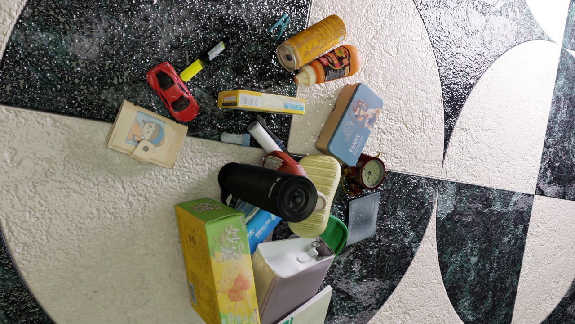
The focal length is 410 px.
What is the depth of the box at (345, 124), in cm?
89.3
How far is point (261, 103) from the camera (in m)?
0.742
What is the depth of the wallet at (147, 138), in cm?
69.1
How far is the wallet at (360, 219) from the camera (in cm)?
95.3
